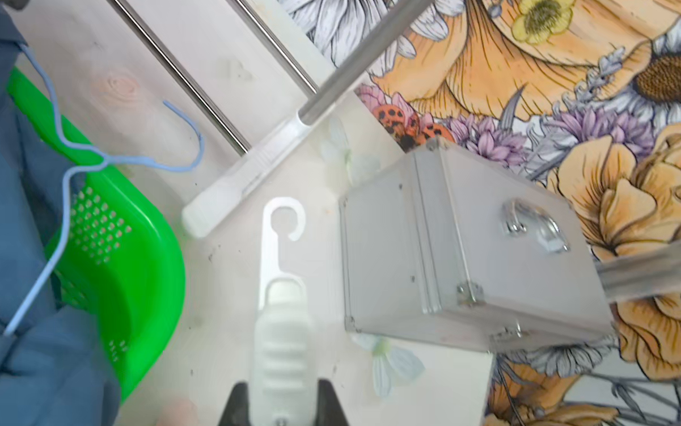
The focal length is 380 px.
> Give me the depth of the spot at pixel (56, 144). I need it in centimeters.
22.3 cm.
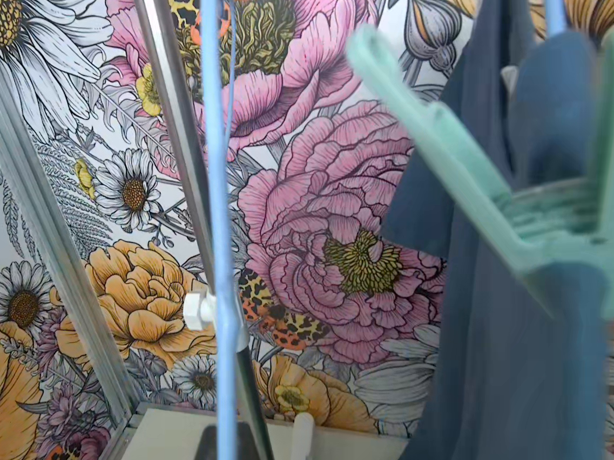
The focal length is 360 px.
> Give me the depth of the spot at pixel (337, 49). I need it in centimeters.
40.1 cm.
